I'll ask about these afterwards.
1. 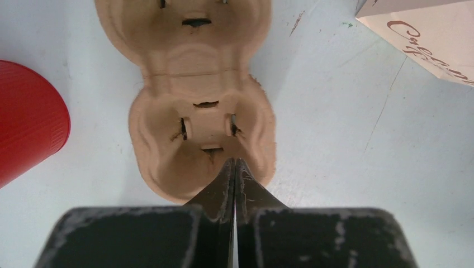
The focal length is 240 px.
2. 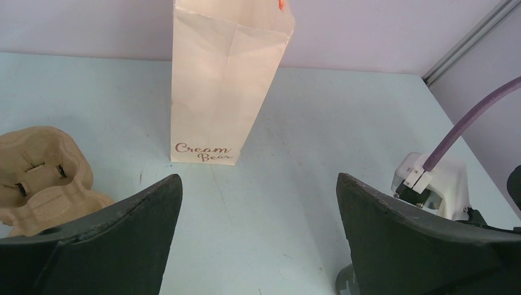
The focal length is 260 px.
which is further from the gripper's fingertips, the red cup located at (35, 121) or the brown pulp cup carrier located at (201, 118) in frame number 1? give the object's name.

The red cup

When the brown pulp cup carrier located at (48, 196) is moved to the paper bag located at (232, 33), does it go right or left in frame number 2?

Right

